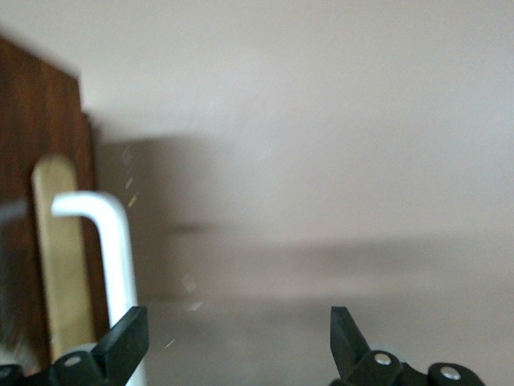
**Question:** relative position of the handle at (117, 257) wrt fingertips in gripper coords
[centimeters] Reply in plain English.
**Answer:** 6.3 cm to the left, 3.1 cm up and 0.1 cm back to get there.

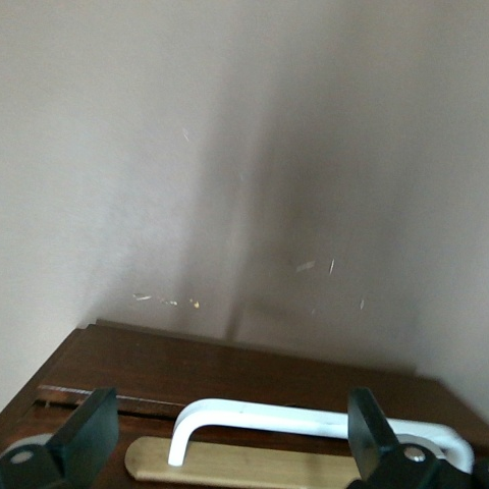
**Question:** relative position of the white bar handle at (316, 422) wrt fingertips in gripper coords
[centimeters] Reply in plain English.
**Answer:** 4.0 cm to the right, 2.9 cm down and 3.3 cm forward to get there.

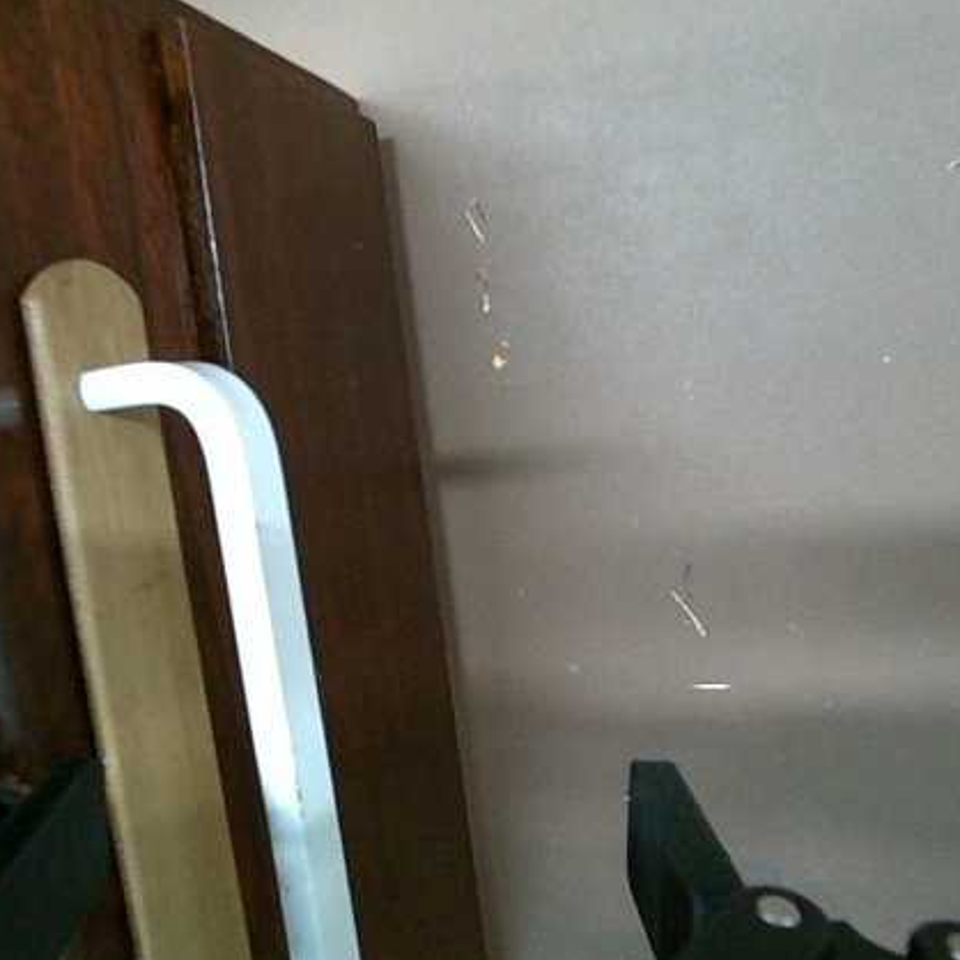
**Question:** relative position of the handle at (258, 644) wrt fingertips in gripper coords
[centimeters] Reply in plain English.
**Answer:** 1.8 cm to the left, 2.9 cm up and 0.9 cm back to get there.

